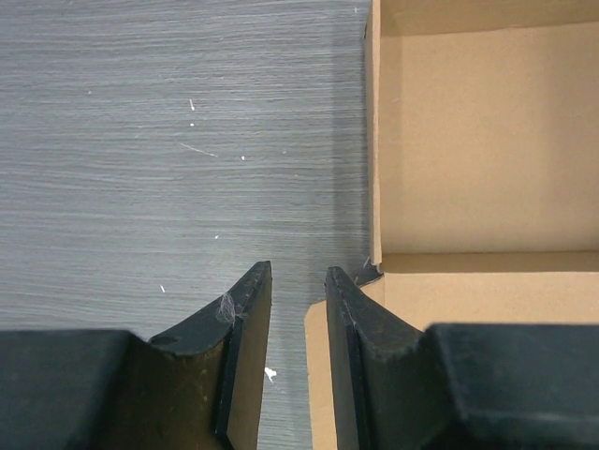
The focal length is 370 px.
<question>Depth to the surface at (69,256), please. A rough figure will do.</question>
<answer>That's 34cm.</answer>
<question>The surface at (147,39) — depth? A rough figure will do.</question>
<answer>33cm, roughly.</answer>
<question>depth of the surface at (544,229)
A rough figure will do.</question>
<answer>It's 29cm away.</answer>
<question>The surface at (442,309) is how far from the camera? A rough figure will do.</question>
<answer>It's 28cm away.</answer>
<question>The surface at (57,314) — depth? A rough figure will do.</question>
<answer>34cm from the camera.</answer>
